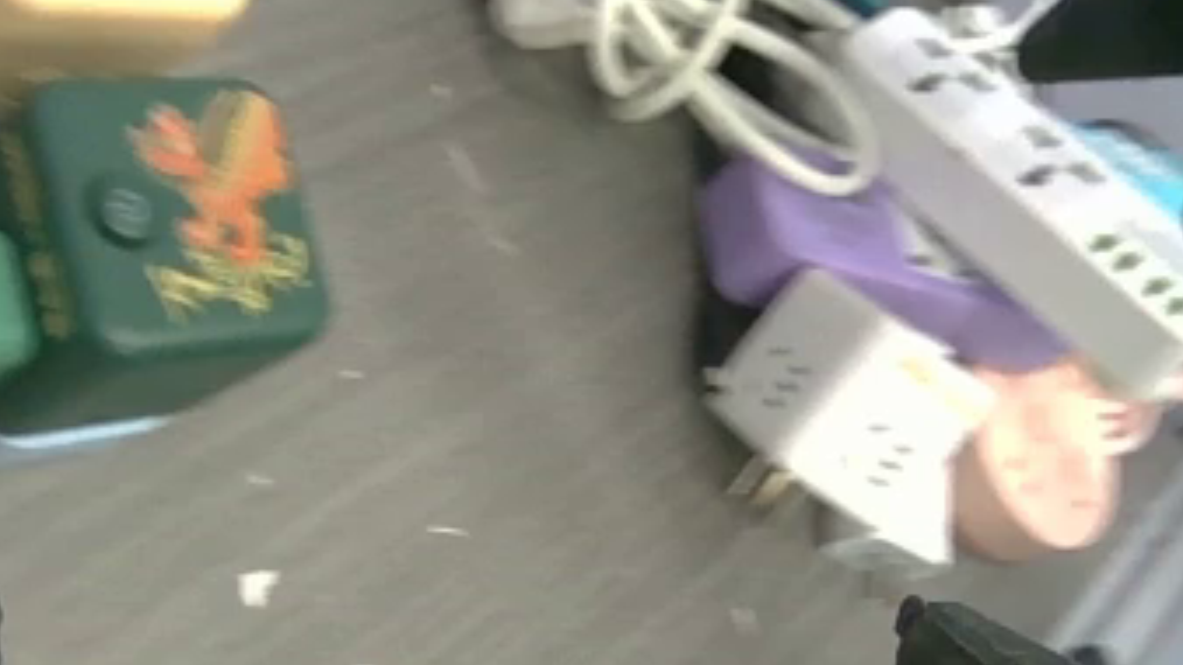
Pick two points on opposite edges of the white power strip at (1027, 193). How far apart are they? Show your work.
Real size ~ 5.5 cm
Edge pixels: (969, 258), (1077, 138)
Apparent size = sqrt((1077 - 969)**2 + (258 - 138)**2) = 161 px
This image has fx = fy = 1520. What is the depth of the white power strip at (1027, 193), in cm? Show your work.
Depth = focal length * real size / apparent size = 1520 * 5.5 / 161 = 51.9 cm
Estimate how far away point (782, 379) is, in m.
0.475
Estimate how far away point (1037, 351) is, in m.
0.566
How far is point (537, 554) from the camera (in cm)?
44.1
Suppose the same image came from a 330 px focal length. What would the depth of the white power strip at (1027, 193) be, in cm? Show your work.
Depth = focal length * real size / apparent size = 330 * 5.5 / 161 = 11.3 cm
